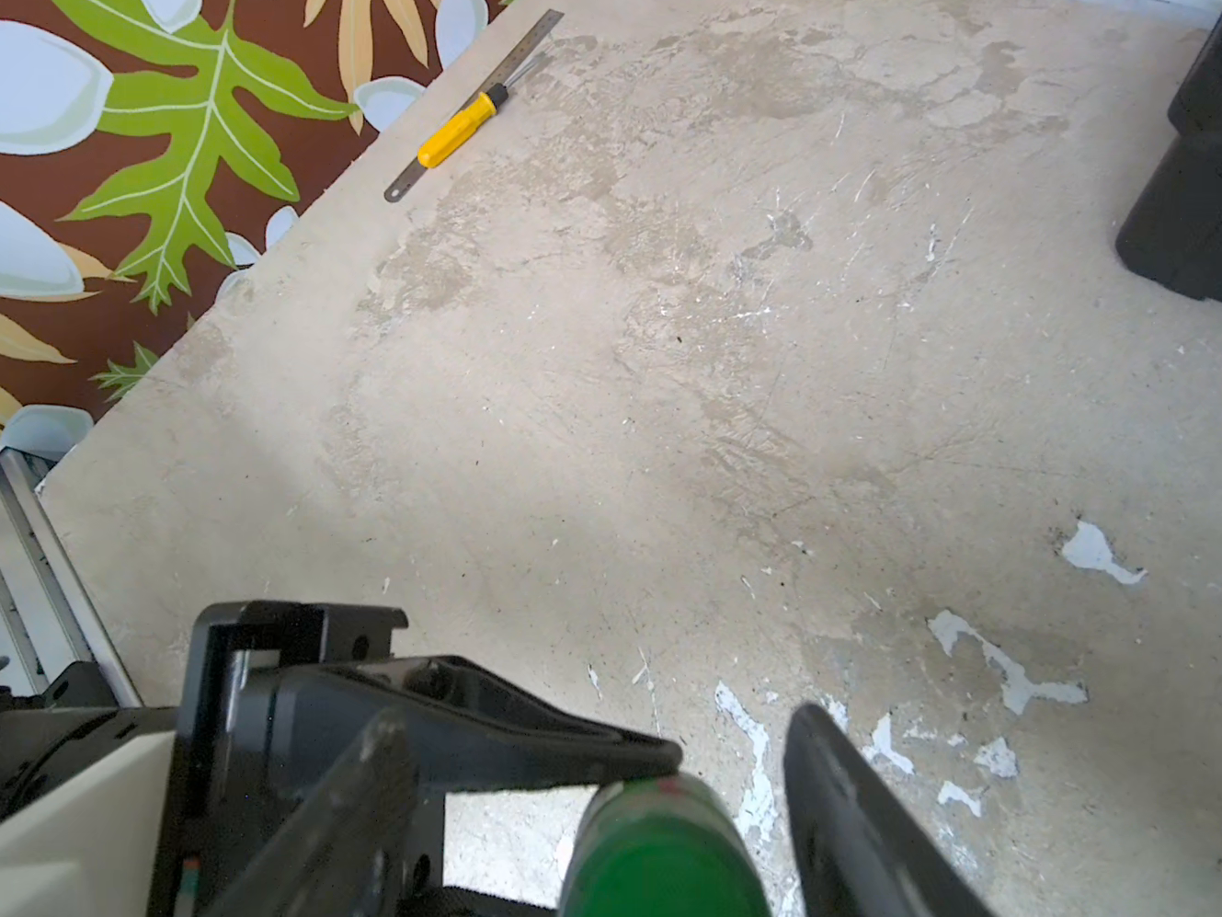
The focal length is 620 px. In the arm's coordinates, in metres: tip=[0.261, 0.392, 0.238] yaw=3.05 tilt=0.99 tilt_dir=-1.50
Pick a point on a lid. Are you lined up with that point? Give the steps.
Lid: at (669, 861)
Going straight down, the gripper lands at: (640, 748)
Gap right in the picture ≈ 0.009 m
Gap up in the picture ≈ -0.014 m
Picture right, in the arm's axes = (cos(yaw), sin(yaw)) = (cos(3.05), sin(3.05)) = (-0.996, 0.091)
Picture up, in the arm's axes = (-sin(yaw), cos(yaw)) = (-0.091, -0.996)
Move = gap right × picture right + gap up × picture up = 0.009 × (-0.996, 0.091) + (-0.014) × (-0.091, -0.996) = (-0.008, 0.015) m
New position = tip + move = (0.261, 0.392) + (-0.008, 0.015) = (0.253, 0.407) m
Distance to move = √((-0.008)² + 0.015²) = 0.017 m
Lined up (within 0.02 m)? 0.017 < 0.02, so yes
